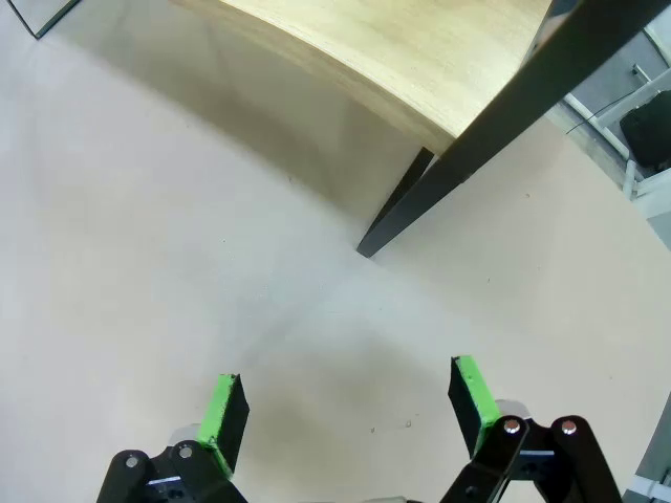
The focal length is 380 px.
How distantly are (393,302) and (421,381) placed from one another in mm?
61

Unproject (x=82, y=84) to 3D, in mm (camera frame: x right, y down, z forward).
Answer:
(-226, -155, 256)

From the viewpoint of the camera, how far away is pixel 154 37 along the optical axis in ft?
0.892

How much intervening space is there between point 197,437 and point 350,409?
16.2cm

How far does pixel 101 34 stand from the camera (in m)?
0.266

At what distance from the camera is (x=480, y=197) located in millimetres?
284

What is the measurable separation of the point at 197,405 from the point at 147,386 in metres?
0.038

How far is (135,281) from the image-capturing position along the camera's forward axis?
0.784 feet

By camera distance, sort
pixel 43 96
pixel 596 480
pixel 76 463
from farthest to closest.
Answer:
pixel 43 96 > pixel 76 463 > pixel 596 480

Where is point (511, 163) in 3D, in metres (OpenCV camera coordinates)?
(0.151, -0.082, 0.294)

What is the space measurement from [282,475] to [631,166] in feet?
5.030

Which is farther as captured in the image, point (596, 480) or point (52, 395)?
point (52, 395)

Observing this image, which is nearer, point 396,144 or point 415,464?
point 415,464

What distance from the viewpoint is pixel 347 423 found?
0.242 metres

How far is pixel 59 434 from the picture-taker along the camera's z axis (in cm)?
21.0

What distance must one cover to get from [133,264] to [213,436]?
0.602ft

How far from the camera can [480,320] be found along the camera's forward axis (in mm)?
267

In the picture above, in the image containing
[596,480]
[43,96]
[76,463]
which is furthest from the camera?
[43,96]

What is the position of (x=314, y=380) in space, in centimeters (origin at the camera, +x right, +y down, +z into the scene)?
(-1.5, 8.2, 24.5)

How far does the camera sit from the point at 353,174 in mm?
272

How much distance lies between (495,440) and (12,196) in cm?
36.4

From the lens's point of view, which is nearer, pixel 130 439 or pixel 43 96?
pixel 130 439

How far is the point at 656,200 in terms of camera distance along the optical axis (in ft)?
2.899
